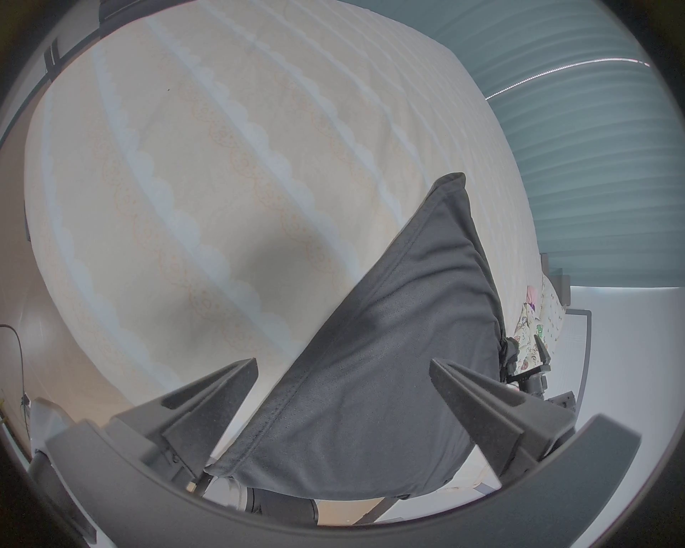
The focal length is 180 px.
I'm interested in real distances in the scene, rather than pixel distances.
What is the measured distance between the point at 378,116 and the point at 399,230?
13.3 centimetres

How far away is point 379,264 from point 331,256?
0.045 m

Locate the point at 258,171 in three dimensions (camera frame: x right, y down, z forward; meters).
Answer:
(-0.057, -0.071, 0.112)

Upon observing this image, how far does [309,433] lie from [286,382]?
5.5 centimetres

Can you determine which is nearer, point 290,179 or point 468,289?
point 290,179

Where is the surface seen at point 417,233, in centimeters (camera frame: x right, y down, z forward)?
(7.7, -4.1, 17.7)

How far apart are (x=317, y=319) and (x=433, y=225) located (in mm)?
157

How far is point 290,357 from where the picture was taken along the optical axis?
0.123 meters

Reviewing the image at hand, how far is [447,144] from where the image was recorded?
237 mm

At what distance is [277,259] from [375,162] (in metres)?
0.131

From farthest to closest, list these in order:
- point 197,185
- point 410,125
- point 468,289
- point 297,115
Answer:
point 468,289, point 410,125, point 297,115, point 197,185

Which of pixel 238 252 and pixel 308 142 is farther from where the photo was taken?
pixel 308 142

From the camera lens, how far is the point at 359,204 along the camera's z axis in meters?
0.152

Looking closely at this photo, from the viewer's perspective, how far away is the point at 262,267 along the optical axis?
11.5cm

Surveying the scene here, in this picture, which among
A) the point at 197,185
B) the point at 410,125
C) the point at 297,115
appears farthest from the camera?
the point at 410,125

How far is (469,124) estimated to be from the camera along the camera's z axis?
31.5 cm

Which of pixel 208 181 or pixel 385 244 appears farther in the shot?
pixel 385 244

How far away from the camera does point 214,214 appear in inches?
3.90

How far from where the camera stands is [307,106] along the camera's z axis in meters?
0.126

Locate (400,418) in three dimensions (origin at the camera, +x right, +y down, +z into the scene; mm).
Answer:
(67, 164, 173)

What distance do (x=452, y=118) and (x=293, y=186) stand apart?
1.256ft

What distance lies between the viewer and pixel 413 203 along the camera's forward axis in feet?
0.610

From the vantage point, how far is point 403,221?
17.8 centimetres
